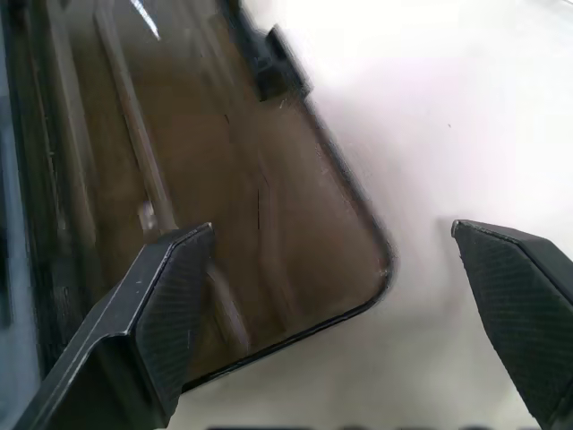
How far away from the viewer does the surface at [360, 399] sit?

0.090 m

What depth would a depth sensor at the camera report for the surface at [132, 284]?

0.067 m

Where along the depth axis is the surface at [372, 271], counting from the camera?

0.103 m

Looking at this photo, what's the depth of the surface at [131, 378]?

0.061 m

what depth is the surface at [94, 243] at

0.101 m

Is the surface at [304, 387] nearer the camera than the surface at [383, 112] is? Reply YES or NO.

YES

